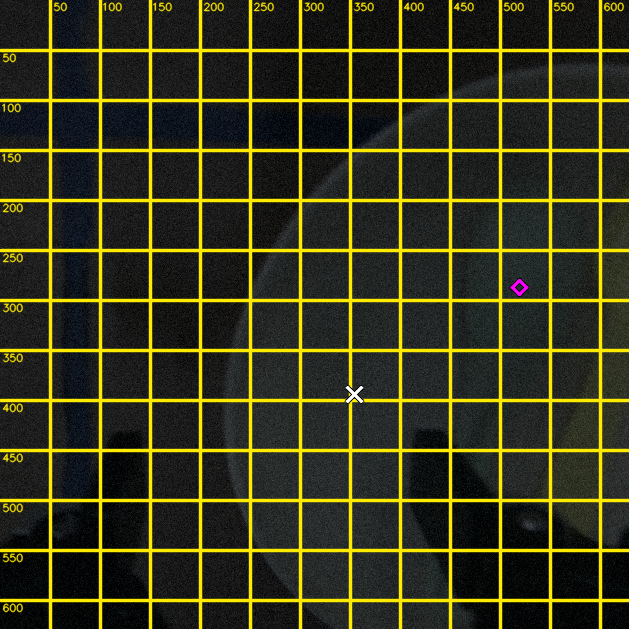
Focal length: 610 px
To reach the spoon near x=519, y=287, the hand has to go right.
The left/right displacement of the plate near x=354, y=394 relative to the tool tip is 2.7 cm right.
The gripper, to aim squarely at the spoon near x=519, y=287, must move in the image up.
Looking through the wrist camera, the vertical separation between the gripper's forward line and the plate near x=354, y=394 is 0.2 cm up.
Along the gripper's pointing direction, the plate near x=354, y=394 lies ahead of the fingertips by 4.7 cm.
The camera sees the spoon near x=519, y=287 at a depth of 18.2 cm.
